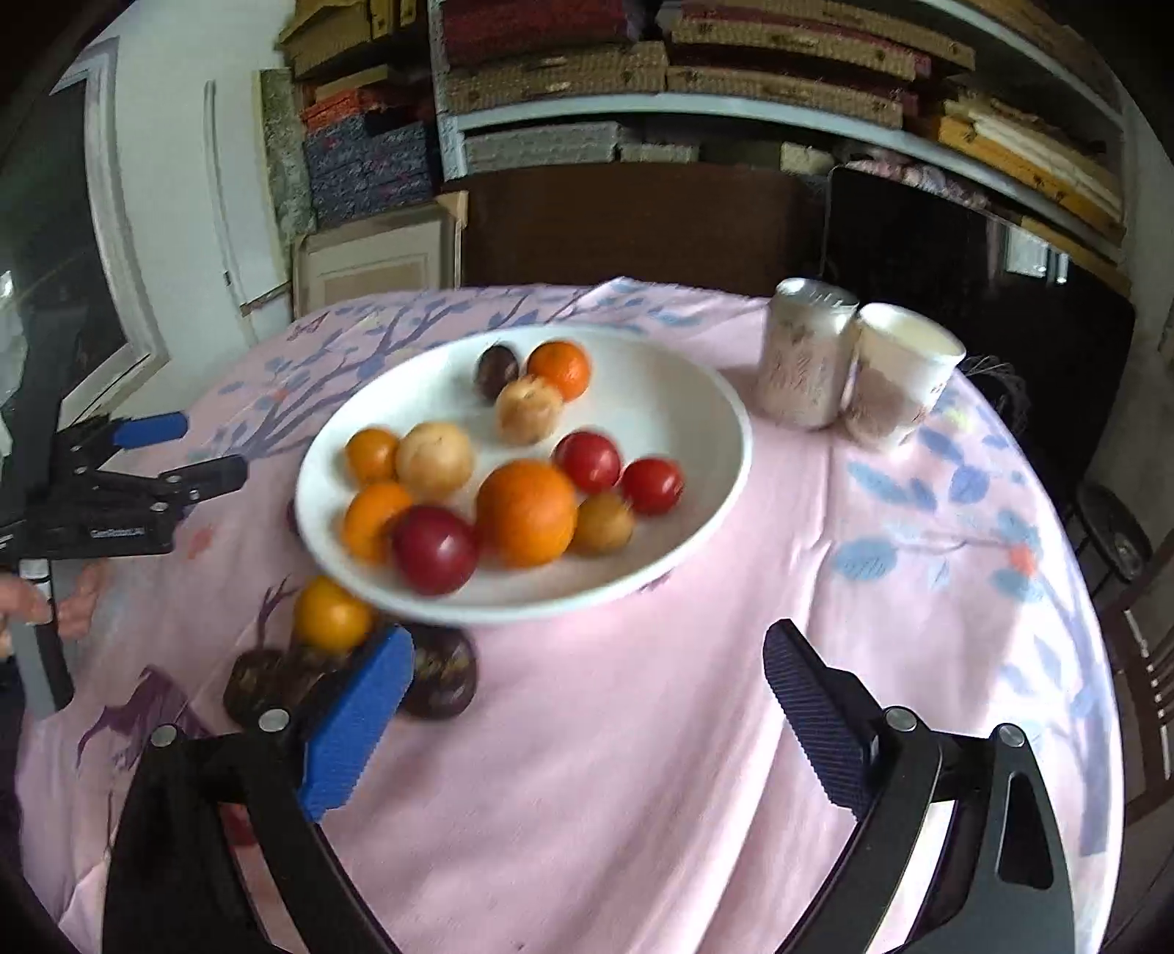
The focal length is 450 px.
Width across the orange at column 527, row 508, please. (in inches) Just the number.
1.6
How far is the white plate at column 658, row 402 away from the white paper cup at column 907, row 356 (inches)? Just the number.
6.4
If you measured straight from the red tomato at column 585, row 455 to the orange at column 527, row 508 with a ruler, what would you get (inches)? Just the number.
1.9
